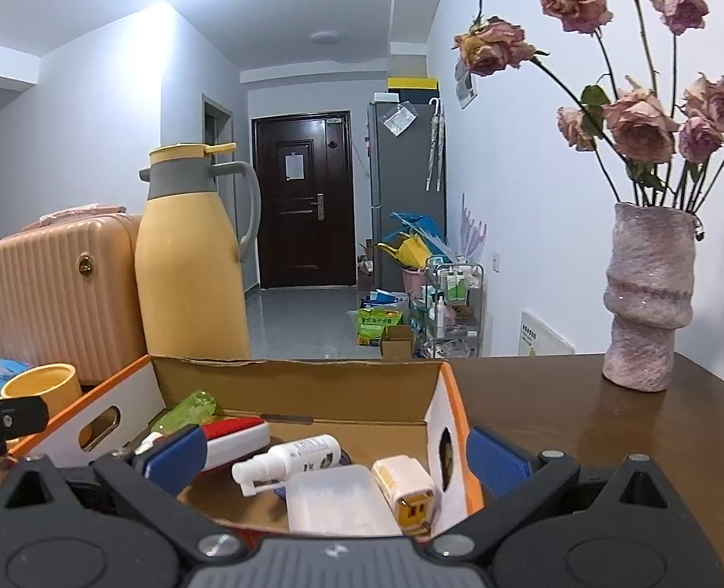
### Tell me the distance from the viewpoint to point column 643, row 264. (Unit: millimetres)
~400 mm.

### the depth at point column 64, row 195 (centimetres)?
~239.8 cm.

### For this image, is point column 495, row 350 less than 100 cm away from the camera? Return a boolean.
False

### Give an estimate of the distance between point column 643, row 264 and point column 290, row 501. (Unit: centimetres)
~46.2 cm.

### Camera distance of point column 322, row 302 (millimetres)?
~4196 mm.

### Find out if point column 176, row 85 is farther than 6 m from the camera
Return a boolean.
False

